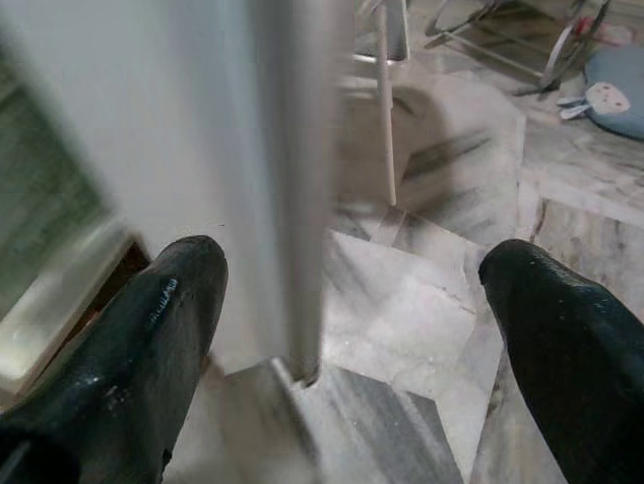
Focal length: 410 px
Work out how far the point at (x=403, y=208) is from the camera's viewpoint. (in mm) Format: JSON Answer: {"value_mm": 1105}
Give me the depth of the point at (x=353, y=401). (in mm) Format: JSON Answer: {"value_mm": 833}
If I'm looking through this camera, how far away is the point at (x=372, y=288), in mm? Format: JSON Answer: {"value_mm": 969}
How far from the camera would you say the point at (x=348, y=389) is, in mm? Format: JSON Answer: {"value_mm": 845}
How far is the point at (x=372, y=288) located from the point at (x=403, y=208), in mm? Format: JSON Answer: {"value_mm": 260}
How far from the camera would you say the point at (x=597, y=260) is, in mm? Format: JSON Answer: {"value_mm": 1044}
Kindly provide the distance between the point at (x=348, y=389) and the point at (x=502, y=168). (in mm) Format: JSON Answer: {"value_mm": 796}
